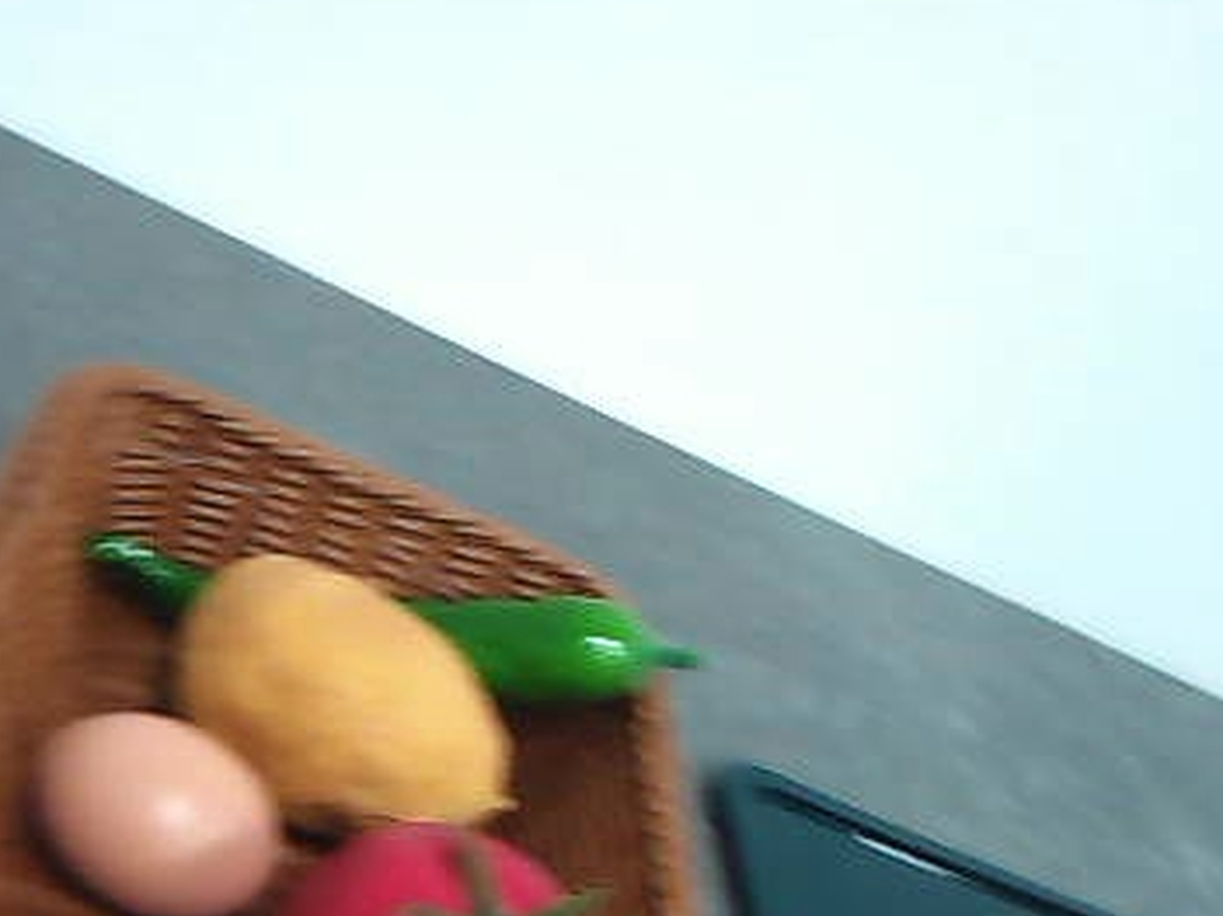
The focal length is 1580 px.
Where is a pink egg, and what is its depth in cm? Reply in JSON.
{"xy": [151, 809], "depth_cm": 35.4}
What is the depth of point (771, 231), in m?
0.76
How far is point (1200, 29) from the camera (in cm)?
71.5
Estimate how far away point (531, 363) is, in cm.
79.1
